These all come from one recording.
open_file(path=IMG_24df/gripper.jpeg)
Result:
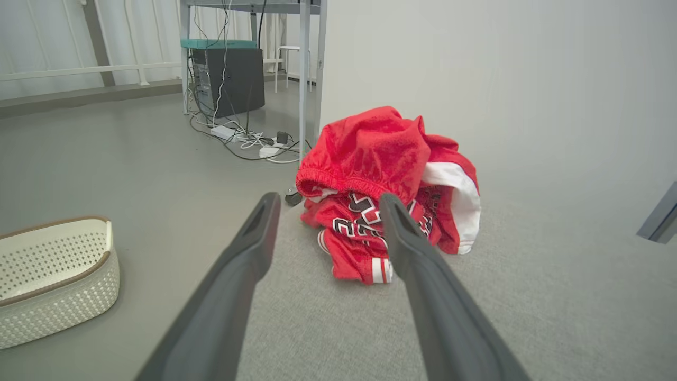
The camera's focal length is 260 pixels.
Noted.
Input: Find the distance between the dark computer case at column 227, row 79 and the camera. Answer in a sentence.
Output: It's roughly 73.4 inches from the lens.
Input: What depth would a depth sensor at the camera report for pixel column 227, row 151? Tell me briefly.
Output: Roughly 57.9 inches from the viewpoint.
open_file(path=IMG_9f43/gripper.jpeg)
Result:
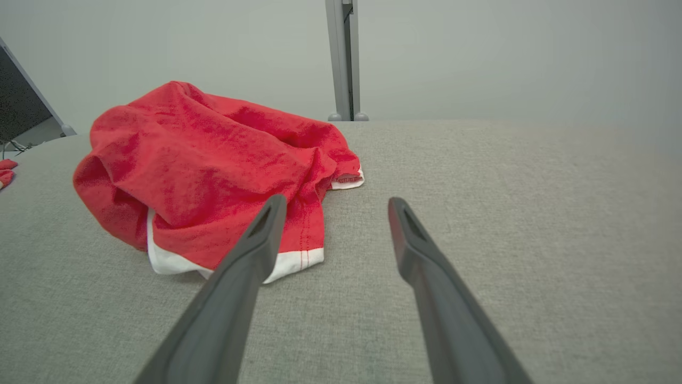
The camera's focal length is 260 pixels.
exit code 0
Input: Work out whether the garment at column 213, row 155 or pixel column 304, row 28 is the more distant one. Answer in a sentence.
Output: It would be pixel column 304, row 28.
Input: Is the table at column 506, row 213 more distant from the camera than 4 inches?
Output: Yes.
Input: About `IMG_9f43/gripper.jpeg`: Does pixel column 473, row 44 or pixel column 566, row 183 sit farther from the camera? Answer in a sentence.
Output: That would be pixel column 473, row 44.
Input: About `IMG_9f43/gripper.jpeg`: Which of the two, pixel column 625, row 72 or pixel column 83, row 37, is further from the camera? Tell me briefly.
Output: Pixel column 83, row 37, by depth.
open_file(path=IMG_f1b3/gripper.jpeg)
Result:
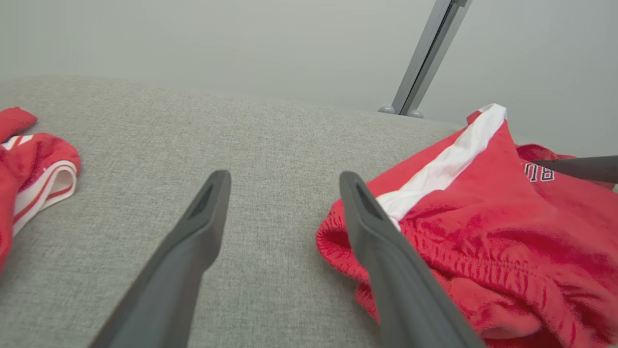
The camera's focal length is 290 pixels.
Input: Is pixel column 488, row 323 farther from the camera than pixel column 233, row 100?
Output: No.
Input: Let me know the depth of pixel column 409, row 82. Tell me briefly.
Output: Roughly 25.3 inches from the viewpoint.
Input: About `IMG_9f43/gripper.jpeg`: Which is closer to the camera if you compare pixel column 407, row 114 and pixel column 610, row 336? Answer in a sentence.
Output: The closer one is pixel column 610, row 336.
